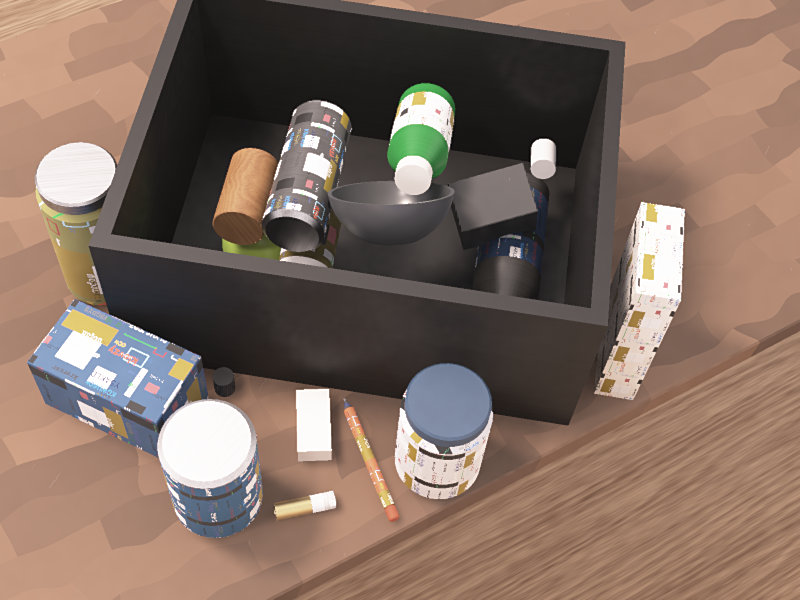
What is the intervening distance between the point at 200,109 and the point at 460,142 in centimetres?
25.8

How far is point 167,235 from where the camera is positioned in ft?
3.532

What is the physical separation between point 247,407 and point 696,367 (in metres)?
0.406

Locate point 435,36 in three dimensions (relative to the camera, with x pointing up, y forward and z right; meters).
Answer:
(0.237, 1.047, 0.032)

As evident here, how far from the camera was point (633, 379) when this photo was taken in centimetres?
100.6

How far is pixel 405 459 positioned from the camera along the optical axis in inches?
37.04

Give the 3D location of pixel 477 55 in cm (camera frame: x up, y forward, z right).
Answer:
(22.2, 105.9, 7.1)

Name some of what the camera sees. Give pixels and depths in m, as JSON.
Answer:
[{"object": "box", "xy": [641, 300], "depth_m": 0.904}, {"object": "can", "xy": [307, 176], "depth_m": 0.960}]

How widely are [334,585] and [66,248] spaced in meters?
1.016

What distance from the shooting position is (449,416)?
89.0 cm

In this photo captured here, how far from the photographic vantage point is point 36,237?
109.7 cm

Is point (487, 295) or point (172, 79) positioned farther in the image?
point (172, 79)

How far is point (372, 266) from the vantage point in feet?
3.593

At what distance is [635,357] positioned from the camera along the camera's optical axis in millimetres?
975

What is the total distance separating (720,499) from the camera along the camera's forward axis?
1963 millimetres

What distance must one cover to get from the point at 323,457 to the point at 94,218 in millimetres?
274

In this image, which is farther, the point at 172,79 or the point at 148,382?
the point at 172,79

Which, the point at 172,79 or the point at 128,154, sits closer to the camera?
the point at 128,154
